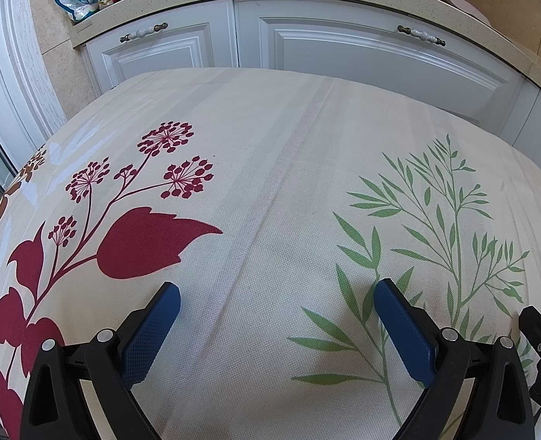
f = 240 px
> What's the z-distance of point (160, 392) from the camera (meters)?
0.080 m
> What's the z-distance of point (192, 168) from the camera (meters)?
0.165 m
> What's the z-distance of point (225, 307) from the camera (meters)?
0.107 m
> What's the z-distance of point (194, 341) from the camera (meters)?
0.096 m
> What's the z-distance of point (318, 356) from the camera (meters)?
0.091 m
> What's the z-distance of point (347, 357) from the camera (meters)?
0.090 m
